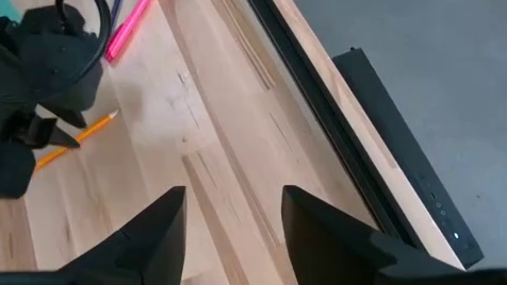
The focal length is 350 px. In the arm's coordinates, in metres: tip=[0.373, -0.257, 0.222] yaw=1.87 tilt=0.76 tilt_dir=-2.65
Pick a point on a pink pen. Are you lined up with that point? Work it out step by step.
Pink pen: at (133, 14)
Spot straight below the gripper: (263, 252)
Offset right in the image ≈ -0.141 m
Offset up in the image ≈ 0.283 m
Image right, in the arm's axes = (cos(yaw), sin(yaw)) = (cos(1.87), sin(1.87)) = (-0.295, 0.956)
Image up, in the arm's axes = (-sin(yaw), cos(yaw)) = (-0.956, -0.295)
Move = offset right × image right + offset up × image up = -0.141 × (-0.295, 0.956) + 0.283 × (-0.956, -0.295) = (-0.229, -0.218) m
Target = tip + move = (0.373, -0.257) + (-0.229, -0.218) = (0.144, -0.475) m
Length of the move = √((-0.229)² + (-0.218)²) = 0.316 m
Lined up (within 0.02 m)? 0.316 ≥ 0.02, so no
